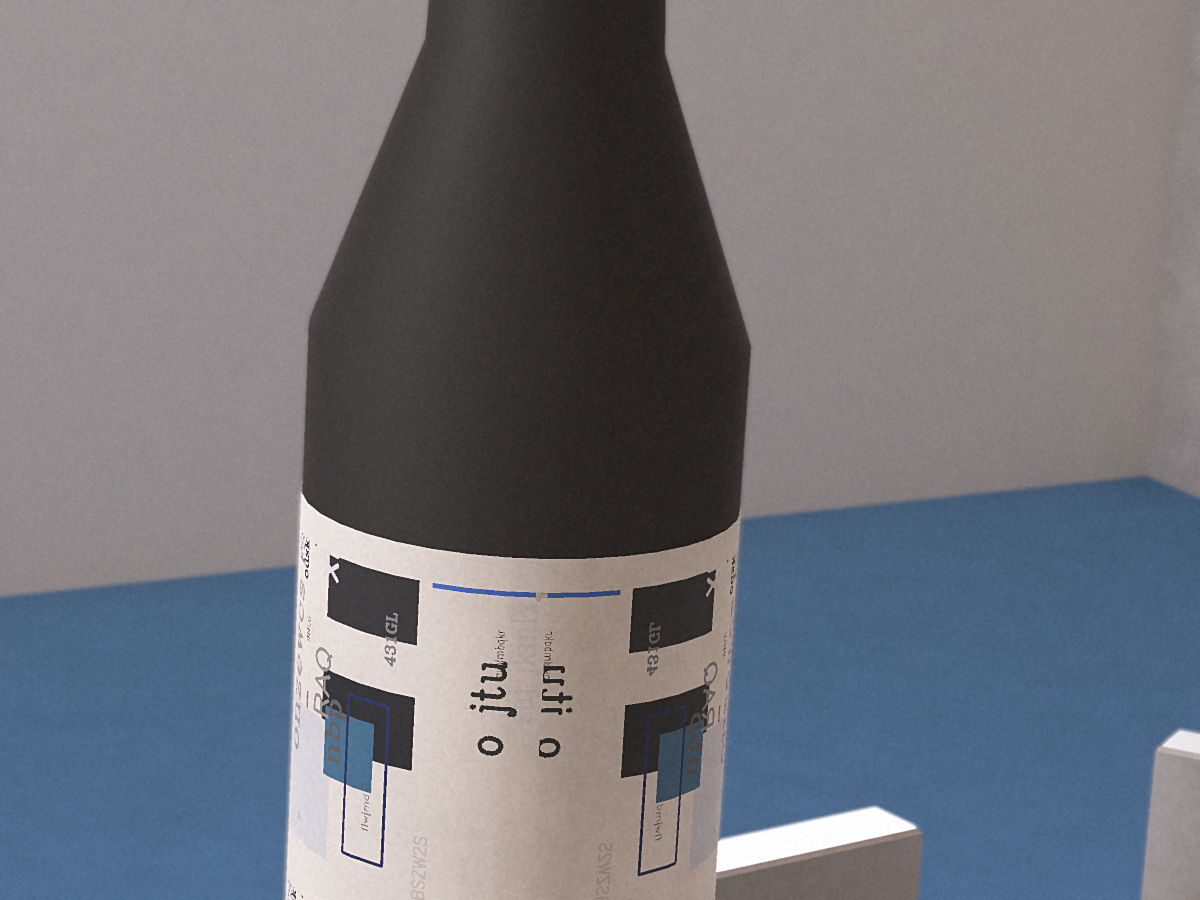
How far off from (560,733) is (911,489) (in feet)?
14.26

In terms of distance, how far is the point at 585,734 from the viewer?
0.52 m

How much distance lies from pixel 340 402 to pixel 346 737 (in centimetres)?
4.5

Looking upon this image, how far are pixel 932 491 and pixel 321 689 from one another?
4.36 m

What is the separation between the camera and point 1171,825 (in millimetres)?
816

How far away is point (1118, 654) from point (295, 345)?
3.149 feet

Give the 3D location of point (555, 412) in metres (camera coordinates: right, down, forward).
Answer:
(-0.006, -0.005, 0.509)

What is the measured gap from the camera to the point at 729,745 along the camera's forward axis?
12.889ft

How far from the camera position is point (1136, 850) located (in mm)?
3704

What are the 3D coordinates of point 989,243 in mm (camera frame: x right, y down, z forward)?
(472, -250, 4814)

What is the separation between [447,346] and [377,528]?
2.7cm

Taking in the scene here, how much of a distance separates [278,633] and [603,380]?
12.166 ft

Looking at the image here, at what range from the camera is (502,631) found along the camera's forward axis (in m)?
0.52

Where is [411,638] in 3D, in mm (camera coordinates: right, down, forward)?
(-25, 25, 520)

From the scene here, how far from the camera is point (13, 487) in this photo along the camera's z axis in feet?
13.92

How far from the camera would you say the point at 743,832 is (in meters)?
3.69

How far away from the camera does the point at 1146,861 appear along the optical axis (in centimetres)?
82.0

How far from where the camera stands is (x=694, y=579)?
0.53 meters
